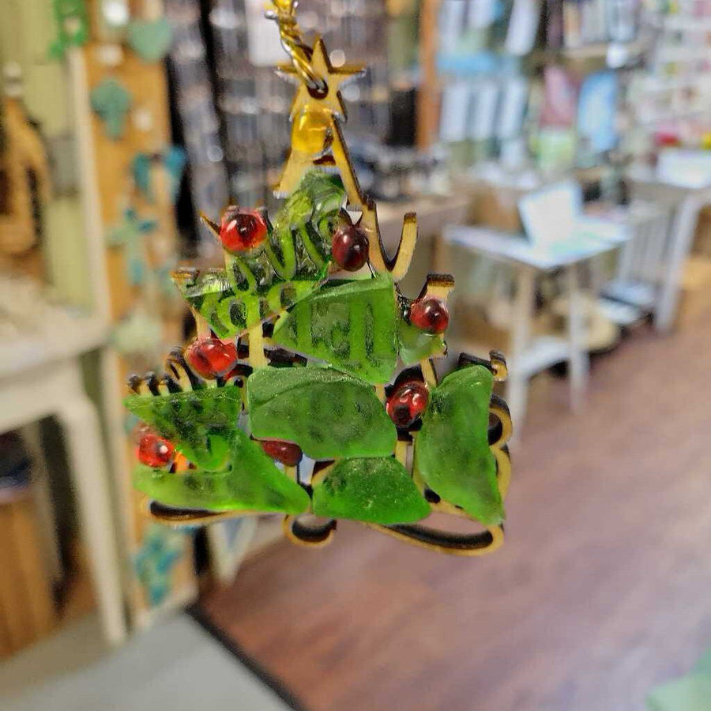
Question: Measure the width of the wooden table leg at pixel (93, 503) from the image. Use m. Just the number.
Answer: 0.07

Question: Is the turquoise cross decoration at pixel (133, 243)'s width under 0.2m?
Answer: yes

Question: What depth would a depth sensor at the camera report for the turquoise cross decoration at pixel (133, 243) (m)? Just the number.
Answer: 2.33

